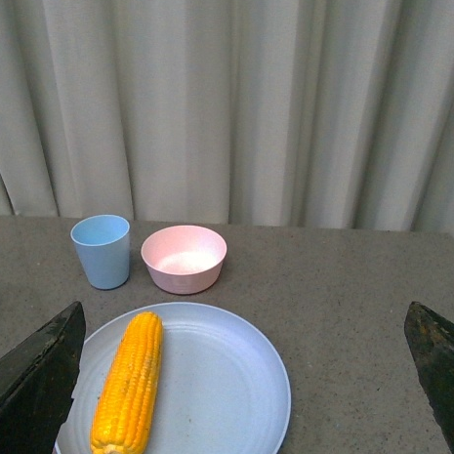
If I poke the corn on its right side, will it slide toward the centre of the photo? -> no
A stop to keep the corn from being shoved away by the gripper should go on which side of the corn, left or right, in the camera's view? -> left
